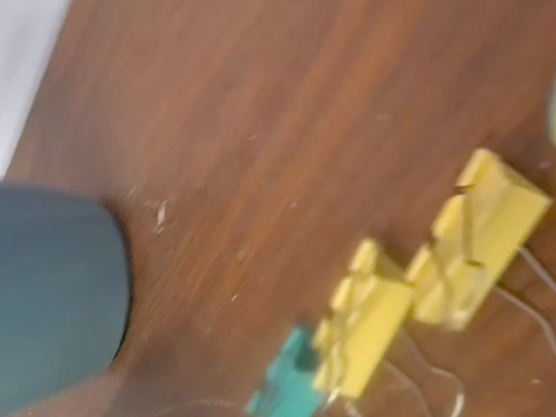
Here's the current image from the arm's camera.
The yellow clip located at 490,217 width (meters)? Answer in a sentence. The width of the yellow clip located at 490,217 is 0.026 m.
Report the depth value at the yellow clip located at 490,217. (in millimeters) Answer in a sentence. The yellow clip located at 490,217 appears at a camera distance of 181 mm.
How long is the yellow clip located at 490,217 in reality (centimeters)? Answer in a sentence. In the real world, the longest dimension of the yellow clip located at 490,217 is about 6.0 cm.
